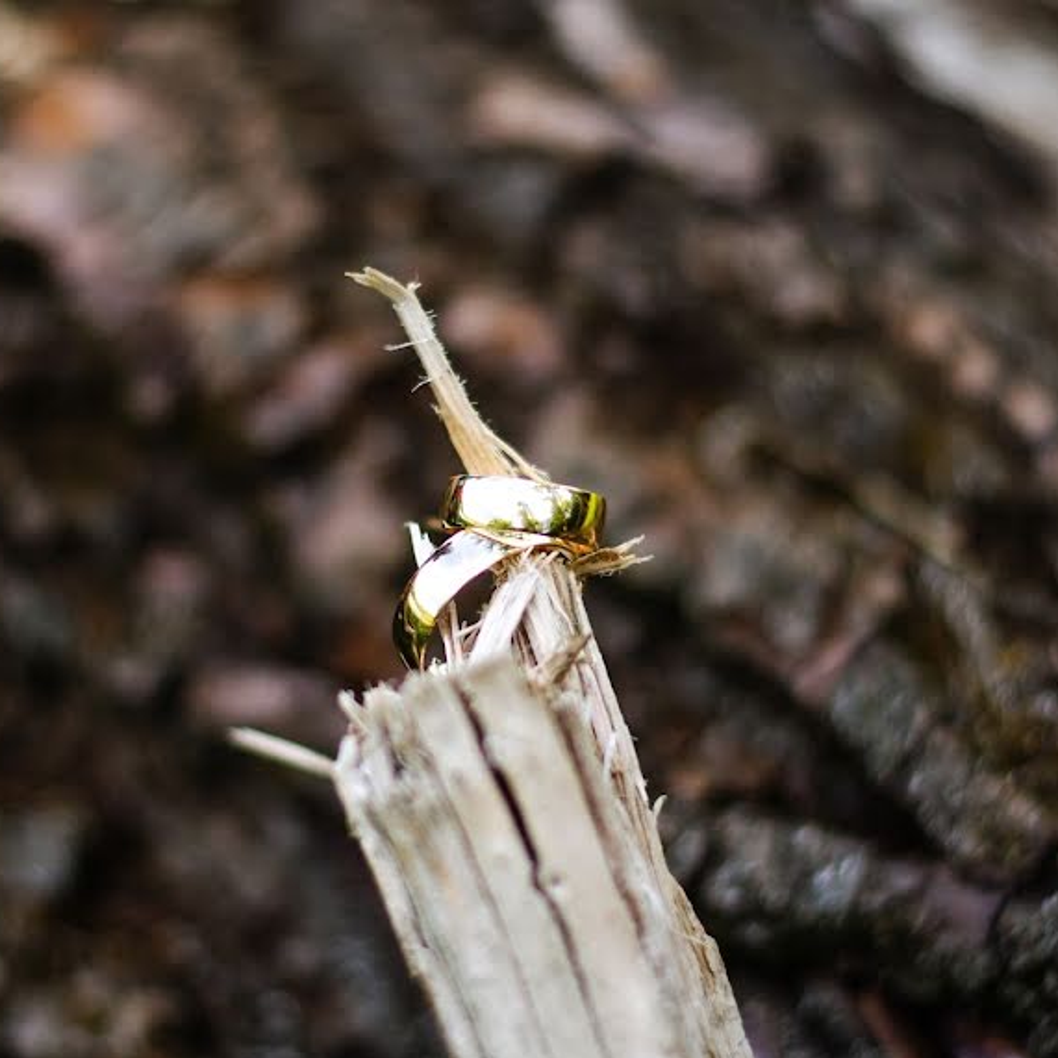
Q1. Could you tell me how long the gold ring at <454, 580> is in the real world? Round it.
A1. 2 cm

